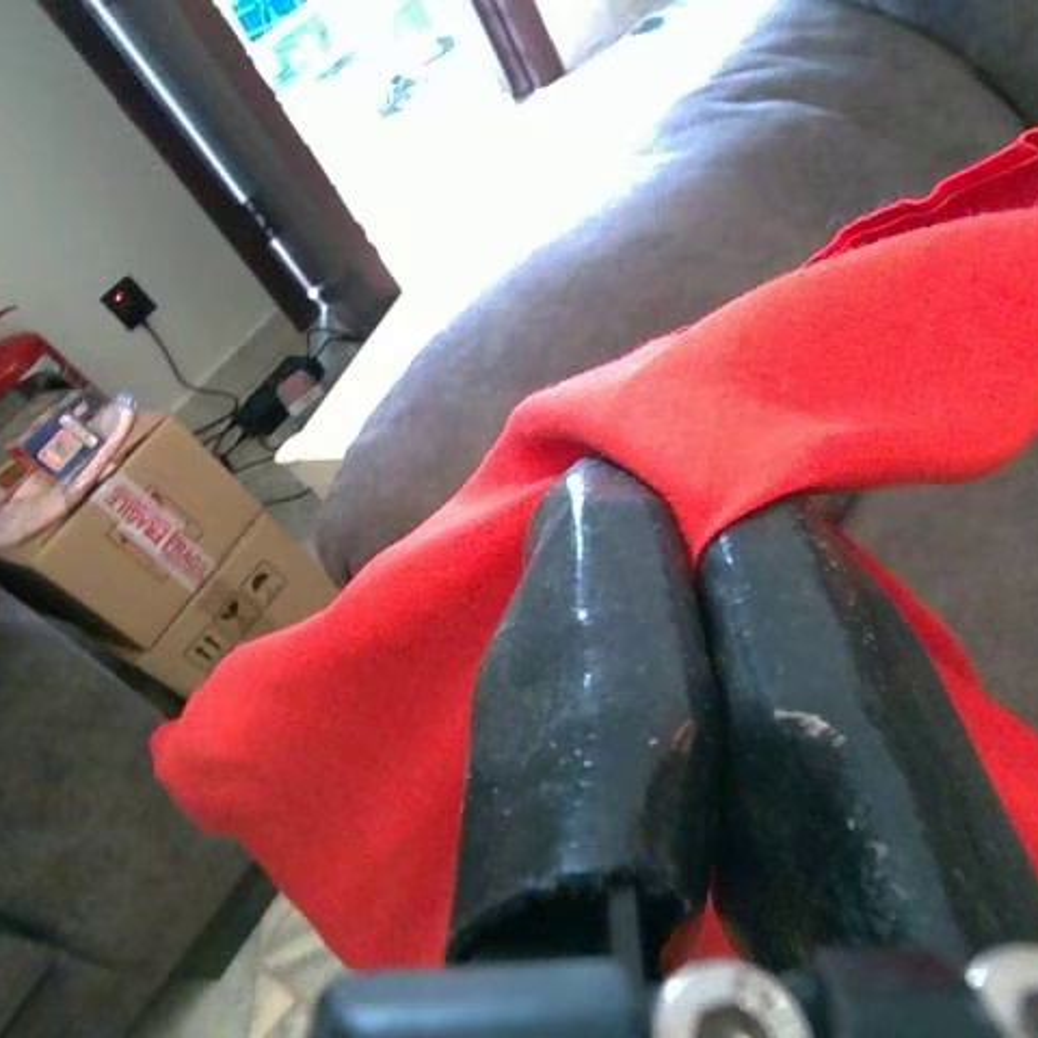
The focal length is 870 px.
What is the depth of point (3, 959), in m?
0.826
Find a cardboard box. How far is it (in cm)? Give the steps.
Position in the image: (124, 561)
Opposite edges: (89, 498), (187, 599)
Apparent size = sqrt((187 - 89)^2 + (599 - 498)^2) = 141 px
Real size ≈ 16.5 cm
Depth = focal length * real size / apparent size = 870 * 16.5 / 141 = 101.8 cm
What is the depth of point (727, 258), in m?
0.487
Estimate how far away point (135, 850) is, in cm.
88.5
